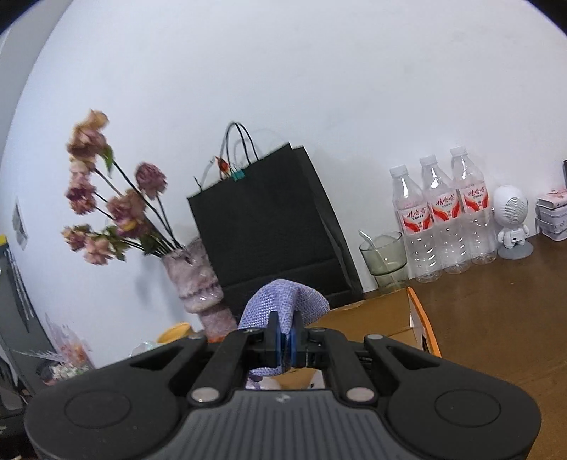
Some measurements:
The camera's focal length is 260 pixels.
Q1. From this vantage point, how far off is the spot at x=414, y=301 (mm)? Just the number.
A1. 301

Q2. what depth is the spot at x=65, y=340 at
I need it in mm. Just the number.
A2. 1236

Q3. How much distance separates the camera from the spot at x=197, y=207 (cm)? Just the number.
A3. 50.6

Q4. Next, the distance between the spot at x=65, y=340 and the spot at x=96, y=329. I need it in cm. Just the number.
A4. 55.2

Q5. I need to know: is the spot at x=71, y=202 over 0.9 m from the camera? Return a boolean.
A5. false

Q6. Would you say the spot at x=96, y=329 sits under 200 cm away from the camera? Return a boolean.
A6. true

